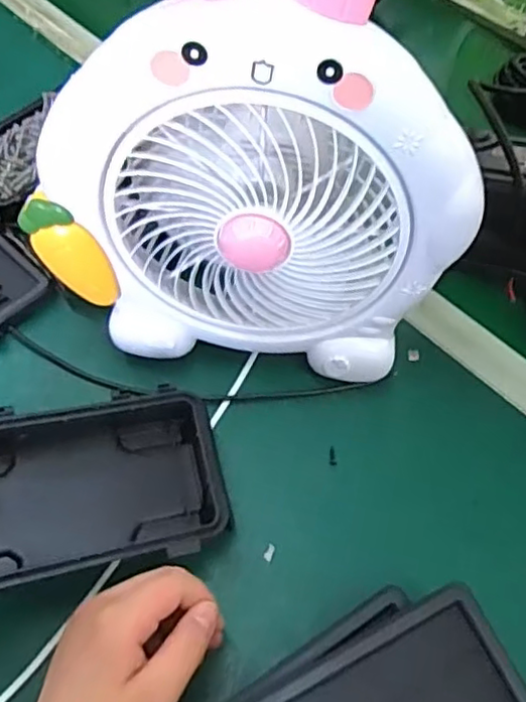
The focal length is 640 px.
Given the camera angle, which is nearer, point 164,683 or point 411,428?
point 164,683

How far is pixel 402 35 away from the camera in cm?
74.7

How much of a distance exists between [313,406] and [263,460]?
2.16 inches

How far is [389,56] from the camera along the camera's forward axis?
0.971 feet

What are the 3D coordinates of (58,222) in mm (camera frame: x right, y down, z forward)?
(-125, -80, 394)

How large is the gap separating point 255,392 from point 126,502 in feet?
0.38

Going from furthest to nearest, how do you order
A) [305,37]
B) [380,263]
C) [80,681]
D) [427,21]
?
[427,21], [380,263], [80,681], [305,37]

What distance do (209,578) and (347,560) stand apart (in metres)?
0.09

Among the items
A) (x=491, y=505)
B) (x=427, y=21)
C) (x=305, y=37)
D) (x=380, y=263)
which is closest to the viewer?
(x=305, y=37)

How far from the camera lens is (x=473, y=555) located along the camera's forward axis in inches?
16.66

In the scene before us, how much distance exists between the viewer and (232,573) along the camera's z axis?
0.41 m

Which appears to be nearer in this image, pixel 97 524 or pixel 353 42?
pixel 353 42

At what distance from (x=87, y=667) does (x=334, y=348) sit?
239 mm

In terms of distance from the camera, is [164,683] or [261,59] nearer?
[261,59]

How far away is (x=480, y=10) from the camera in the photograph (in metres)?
0.77

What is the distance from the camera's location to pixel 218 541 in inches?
16.60

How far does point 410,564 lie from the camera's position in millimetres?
421

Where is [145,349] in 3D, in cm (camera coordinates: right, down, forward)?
(-8.3, -0.1, 46.1)

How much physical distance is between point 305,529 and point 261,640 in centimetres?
6.9

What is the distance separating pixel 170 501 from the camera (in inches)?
16.90

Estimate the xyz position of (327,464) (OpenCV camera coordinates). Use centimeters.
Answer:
(4.6, 7.8, 44.8)

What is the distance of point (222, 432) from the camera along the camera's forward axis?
45.8 cm

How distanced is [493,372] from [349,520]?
164 mm
